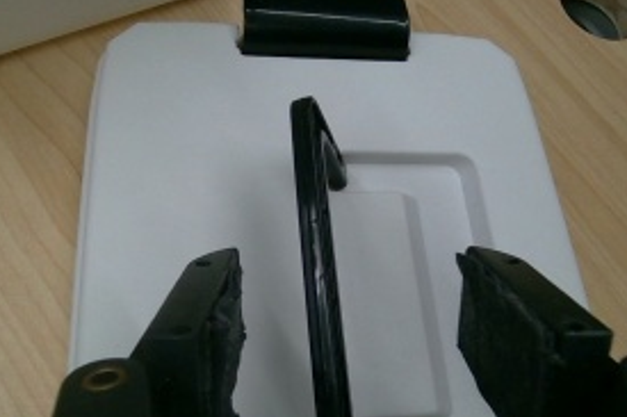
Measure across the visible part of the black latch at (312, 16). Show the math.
Real size: about 6.5 cm
Endpoints: (243, 14), (410, 21)
Size in pixels = sqrt((410 - 243)^2 + (21 - 14)^2) = 167 px
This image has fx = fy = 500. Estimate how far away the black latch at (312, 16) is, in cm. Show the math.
Distance = focal length * real size / size in pixels = 500 * 6.5 / 167 = 19.5 cm
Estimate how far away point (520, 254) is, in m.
0.183
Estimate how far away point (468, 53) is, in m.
0.210
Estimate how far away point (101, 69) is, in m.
0.188
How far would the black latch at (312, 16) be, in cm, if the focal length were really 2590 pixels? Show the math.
Distance = focal length * real size / size in pixels = 2590 * 6.5 / 167 = 100.8 cm
